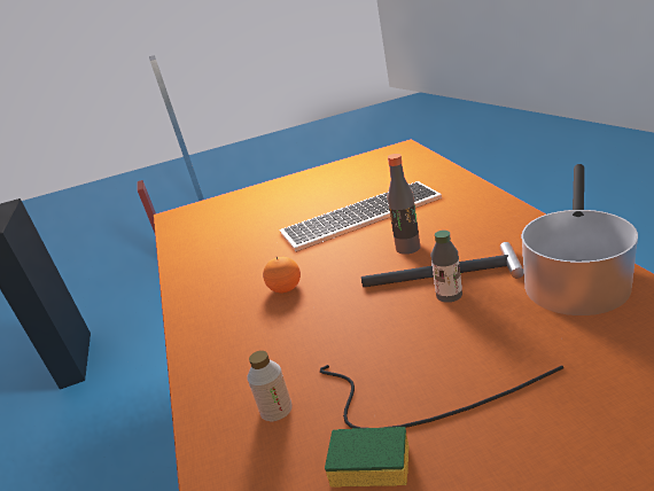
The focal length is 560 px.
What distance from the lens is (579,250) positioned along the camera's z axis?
1114 mm

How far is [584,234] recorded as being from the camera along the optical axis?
43.08 inches

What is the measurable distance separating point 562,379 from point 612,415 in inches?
3.79

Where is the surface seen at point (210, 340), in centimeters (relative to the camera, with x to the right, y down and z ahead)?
(-23.6, 19.4, 115.3)

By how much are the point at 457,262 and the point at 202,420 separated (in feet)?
1.779

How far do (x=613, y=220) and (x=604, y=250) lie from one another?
0.237 feet

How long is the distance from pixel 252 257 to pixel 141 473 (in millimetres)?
1061

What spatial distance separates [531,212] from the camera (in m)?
1.347

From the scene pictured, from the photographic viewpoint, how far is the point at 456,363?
0.937 m

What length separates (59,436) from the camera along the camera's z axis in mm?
2266

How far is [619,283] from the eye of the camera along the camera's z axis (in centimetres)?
94.6

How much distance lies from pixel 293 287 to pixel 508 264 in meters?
0.465

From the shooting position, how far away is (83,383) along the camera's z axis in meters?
2.545

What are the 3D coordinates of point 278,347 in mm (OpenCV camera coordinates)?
(-93, 198, 1084)

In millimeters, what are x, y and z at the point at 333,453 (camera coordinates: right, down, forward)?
(9, 292, 773)

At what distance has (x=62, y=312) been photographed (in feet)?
8.467

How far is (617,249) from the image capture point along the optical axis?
1.048 metres

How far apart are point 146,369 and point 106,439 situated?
399 mm
